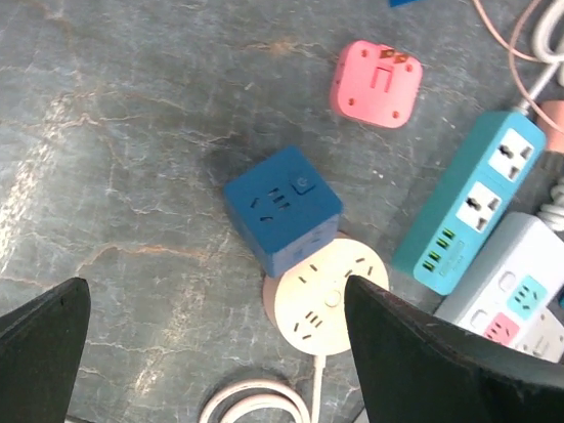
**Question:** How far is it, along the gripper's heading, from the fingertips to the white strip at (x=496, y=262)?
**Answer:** About 142 mm.

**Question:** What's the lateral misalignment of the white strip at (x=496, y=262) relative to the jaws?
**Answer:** 245 mm to the right.

